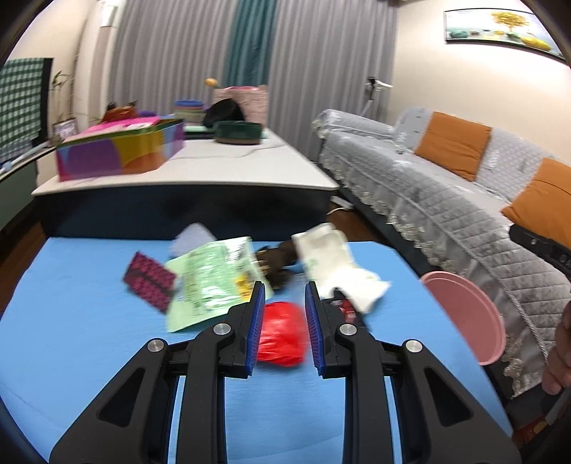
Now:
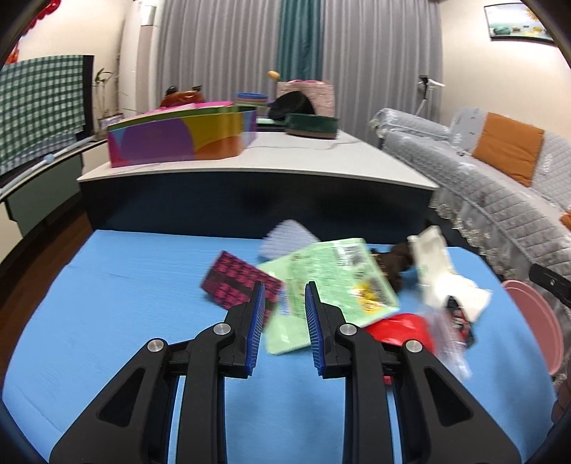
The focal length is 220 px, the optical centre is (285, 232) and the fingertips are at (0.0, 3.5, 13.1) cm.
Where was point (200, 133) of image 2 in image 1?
[125, 151]
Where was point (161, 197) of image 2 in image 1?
[97, 208]
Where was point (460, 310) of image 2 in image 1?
[347, 300]
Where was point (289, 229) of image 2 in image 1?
[193, 231]
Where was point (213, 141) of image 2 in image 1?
[136, 158]
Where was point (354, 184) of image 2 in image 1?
[259, 190]
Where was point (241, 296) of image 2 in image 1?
[151, 287]
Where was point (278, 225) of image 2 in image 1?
[185, 228]
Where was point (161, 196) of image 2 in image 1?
[97, 207]
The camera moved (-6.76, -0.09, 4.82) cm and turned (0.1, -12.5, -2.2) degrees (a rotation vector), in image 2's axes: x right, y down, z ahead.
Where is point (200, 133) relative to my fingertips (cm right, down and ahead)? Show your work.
Match in image 1: (125, 151)
Lens distortion: too large to triangulate
Estimated depth ≈ 25.7 cm
Right of the camera ≈ -11.4 cm
Down from the camera ≈ -13.3 cm
From the fingertips = (right, down, depth) - fingertips = (-11.4, -13.3, 25.7) - (0.0, 3.5, 13.1) = (-11.4, -16.8, 12.6) cm
Between the fingers? no
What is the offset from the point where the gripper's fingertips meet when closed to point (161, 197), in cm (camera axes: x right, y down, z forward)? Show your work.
Match in image 1: (97, 208)
Lens distortion: too large to triangulate
Estimated depth ≈ 26.6 cm
Right of the camera ≈ -17.2 cm
Down from the camera ≈ -4.9 cm
From the fingertips = (right, down, depth) - fingertips = (-17.2, -4.9, 26.6) - (0.0, 3.5, 13.1) = (-17.2, -8.4, 13.5) cm
Between the fingers? no
